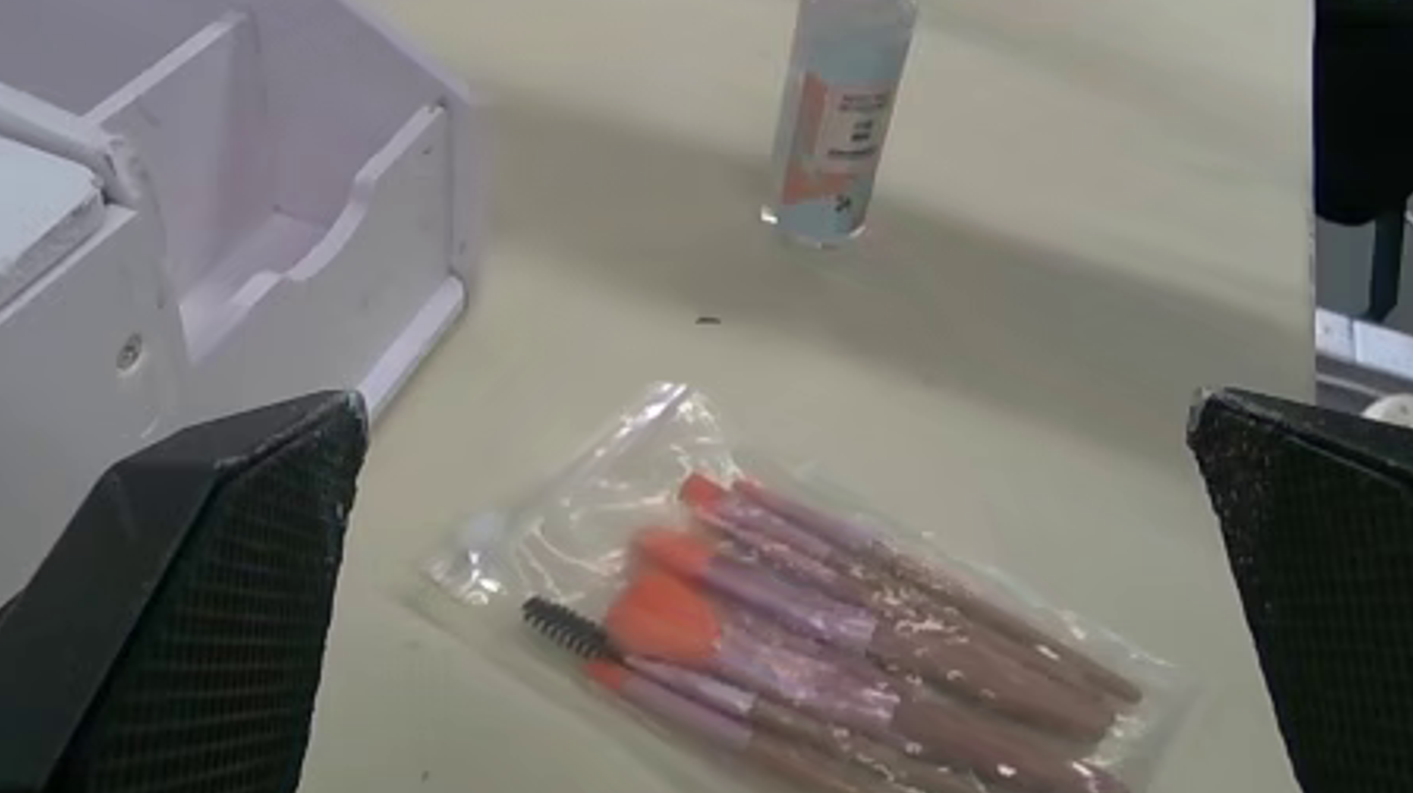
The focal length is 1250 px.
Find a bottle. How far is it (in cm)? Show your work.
Pixel: (854, 20)
Edges: (790, 57), (896, 84)
Span in pixels = sqrt((896 - 790)**2 + (84 - 57)**2) = 109 px
Real span ~ 3.1 cm
Distance = focal length * real span / span in pixels = 1250 * 3.1 / 109 = 35.6 cm
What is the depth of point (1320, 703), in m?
0.082
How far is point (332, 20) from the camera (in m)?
0.300
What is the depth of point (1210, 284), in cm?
37.7
